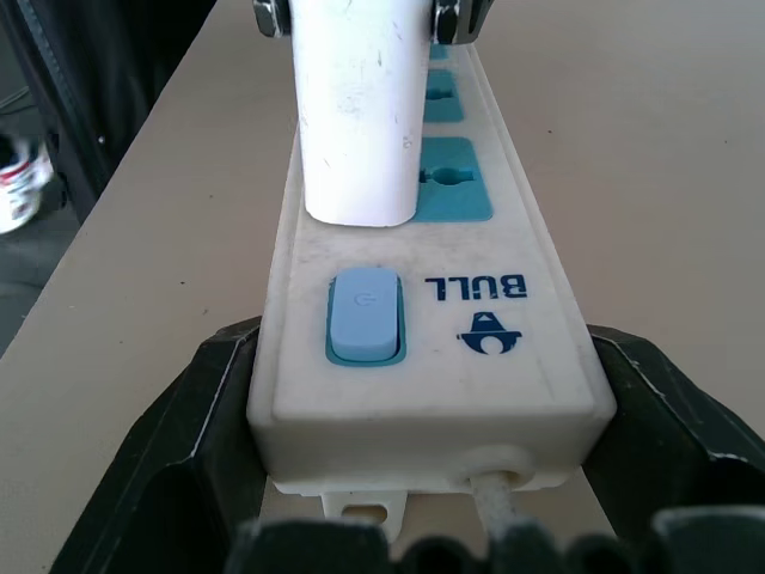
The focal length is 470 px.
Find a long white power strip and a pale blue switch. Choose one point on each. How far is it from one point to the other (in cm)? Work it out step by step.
Long white power strip: at (418, 359), depth: about 7.6 cm
Pale blue switch: at (363, 313), depth: about 7.8 cm
Offset across the image: about 1.1 cm
Depth offset = 7.8 - 7.6 = 0.2 cm
Distance = sqrt(offset across the image^2 + depth offset^2) = sqrt(1.1^2 + 0.2^2) = 1.1 cm
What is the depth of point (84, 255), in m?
0.151
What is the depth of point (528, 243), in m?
0.093
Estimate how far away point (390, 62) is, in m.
0.076
